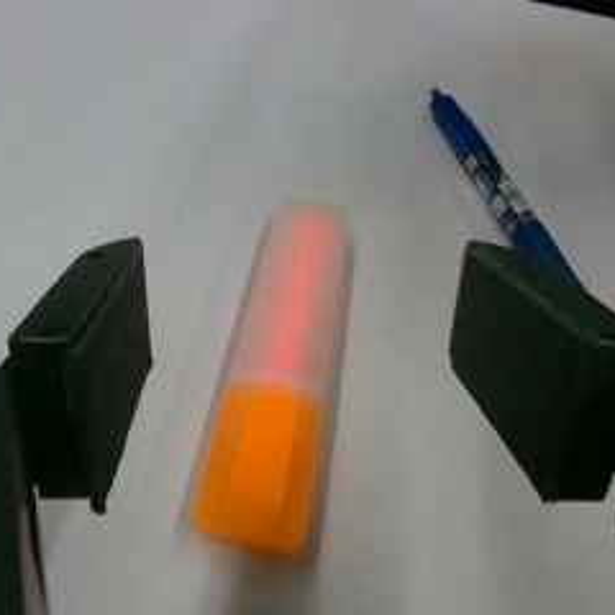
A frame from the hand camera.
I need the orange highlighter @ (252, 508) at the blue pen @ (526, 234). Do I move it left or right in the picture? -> right
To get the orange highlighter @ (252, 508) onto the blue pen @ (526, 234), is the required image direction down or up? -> up
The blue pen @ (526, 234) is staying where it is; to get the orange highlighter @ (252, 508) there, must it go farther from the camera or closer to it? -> farther
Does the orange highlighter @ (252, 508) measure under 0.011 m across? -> no
